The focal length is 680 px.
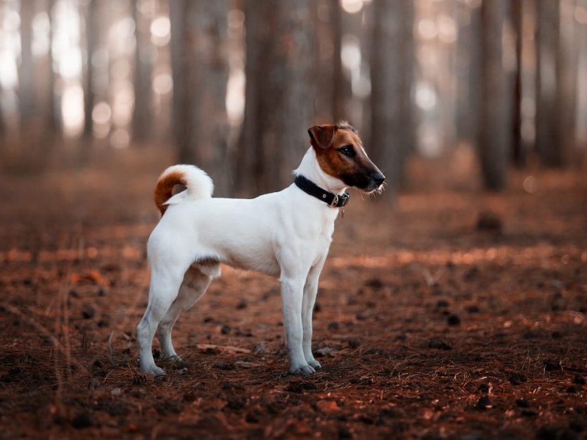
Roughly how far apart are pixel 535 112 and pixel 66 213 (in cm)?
1646

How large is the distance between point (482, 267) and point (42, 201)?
10.8 metres

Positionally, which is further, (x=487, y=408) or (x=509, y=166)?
(x=509, y=166)

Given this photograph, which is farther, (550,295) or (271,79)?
(271,79)

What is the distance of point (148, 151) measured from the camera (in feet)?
89.9

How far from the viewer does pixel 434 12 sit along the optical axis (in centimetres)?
5252

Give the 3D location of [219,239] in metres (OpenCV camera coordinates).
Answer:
(-0.52, 0.14, 4.74)

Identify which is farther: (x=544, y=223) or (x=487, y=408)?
(x=544, y=223)

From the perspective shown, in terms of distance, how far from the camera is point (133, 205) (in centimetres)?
1514

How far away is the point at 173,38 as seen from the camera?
29.2 metres

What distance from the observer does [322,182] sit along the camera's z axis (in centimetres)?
478

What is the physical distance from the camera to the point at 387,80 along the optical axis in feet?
50.1

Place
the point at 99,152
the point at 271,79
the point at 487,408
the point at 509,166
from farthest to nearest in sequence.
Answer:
the point at 99,152 → the point at 509,166 → the point at 271,79 → the point at 487,408

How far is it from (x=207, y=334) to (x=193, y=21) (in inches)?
282

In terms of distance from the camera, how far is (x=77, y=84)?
65.6 meters

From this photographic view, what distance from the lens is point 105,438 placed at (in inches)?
132

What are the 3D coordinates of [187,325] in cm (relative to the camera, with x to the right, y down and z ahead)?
(-97, 97, 627)

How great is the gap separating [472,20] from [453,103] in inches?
1251

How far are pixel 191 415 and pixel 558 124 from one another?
21.2 metres

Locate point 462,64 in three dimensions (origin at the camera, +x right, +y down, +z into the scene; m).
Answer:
(12.67, -11.70, 50.97)

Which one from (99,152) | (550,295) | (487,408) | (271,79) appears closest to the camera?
(487,408)

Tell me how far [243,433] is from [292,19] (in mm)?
7634

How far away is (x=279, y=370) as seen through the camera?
15.9 feet
